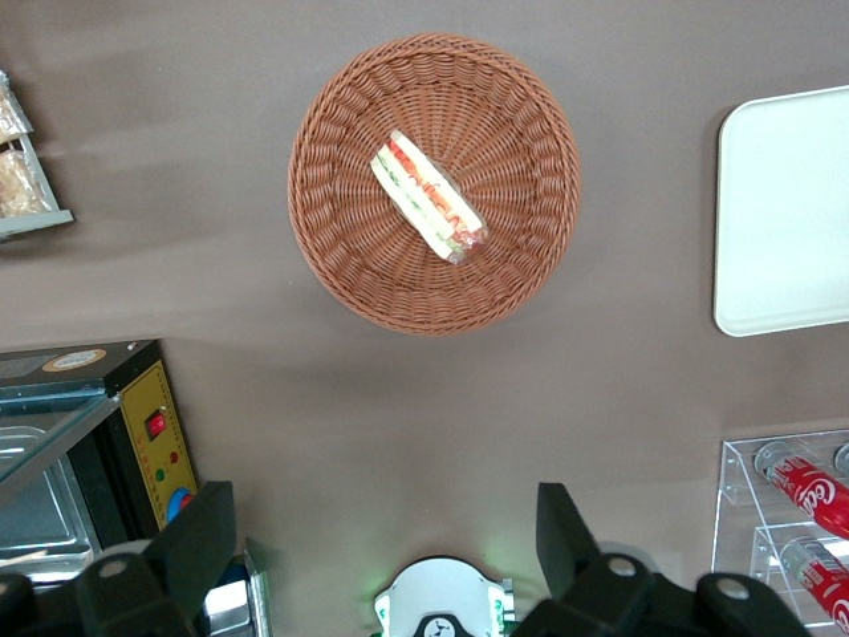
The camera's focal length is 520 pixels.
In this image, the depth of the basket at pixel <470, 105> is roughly 52.7cm.
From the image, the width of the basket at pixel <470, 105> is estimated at 29.2cm.
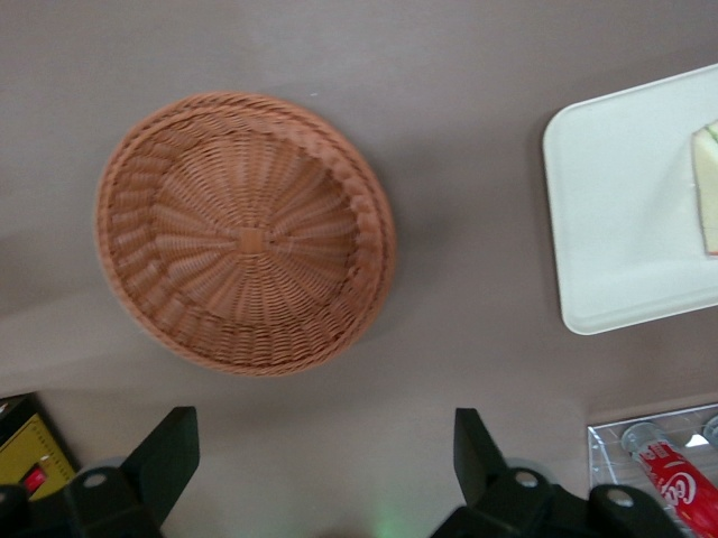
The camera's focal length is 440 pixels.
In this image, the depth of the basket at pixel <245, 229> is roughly 45.8cm.
